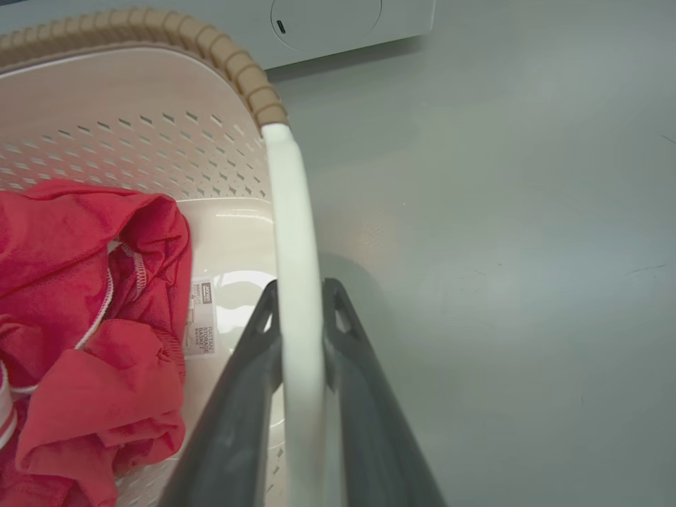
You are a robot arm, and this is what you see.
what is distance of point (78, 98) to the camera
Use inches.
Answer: 6.6 inches
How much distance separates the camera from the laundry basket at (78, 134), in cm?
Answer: 18.4 centimetres
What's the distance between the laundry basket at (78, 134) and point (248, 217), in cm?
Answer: 10.3 centimetres
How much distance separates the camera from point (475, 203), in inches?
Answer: 9.0 inches
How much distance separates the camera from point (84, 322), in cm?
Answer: 16.7 centimetres
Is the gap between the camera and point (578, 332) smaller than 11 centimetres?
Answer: no
